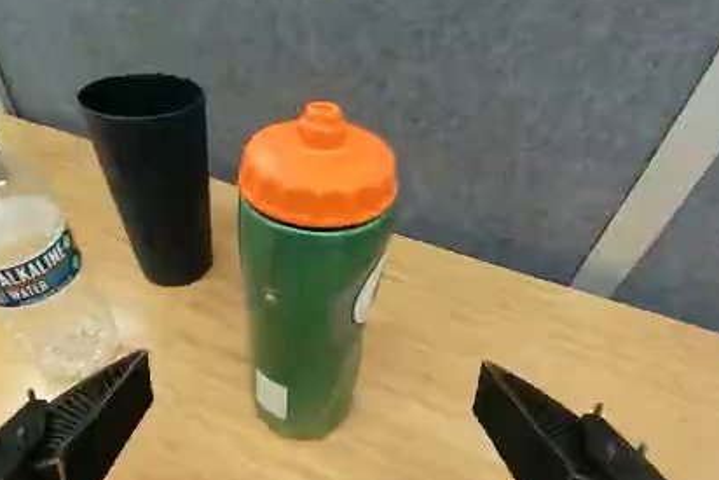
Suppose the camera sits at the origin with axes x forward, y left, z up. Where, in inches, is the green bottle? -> (7.6, -0.2, -0.5)
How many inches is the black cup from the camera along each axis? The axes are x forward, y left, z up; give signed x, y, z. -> (12.0, 4.7, 2.8)
